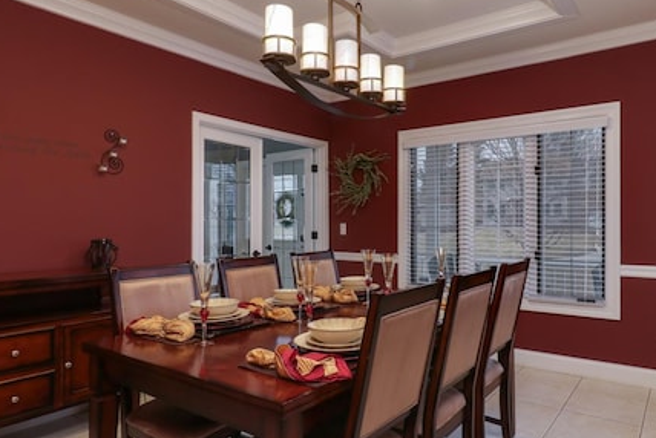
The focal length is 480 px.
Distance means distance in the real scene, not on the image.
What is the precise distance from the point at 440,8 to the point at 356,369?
298cm

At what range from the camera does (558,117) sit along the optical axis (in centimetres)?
381

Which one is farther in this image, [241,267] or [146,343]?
[241,267]

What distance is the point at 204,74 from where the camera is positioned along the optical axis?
422cm

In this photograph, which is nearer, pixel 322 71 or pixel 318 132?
pixel 322 71

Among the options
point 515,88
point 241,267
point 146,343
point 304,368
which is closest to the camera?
point 304,368

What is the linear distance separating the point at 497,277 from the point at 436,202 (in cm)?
244

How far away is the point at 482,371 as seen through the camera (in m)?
2.14

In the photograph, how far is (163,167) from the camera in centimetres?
392

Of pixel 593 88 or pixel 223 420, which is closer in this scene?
pixel 223 420

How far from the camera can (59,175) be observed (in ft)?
11.0

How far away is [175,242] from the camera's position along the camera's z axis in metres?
3.97

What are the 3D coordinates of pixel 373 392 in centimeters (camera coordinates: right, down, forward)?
(14, 51, 138)

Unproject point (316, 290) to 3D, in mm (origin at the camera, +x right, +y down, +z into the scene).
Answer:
(-58, 415, 2796)

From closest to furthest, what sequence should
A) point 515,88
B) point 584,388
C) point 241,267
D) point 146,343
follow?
point 146,343 < point 241,267 < point 584,388 < point 515,88

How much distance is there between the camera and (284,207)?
5683mm

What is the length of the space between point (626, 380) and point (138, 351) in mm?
3502

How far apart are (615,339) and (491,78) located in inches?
95.9

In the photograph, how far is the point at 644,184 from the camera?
3431mm

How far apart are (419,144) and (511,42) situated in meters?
1.28

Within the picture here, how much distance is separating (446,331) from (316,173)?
3.84 m

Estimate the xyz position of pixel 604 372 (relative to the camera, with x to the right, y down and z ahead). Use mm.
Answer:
(2186, 1216, 3574)

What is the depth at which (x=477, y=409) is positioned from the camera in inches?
83.4
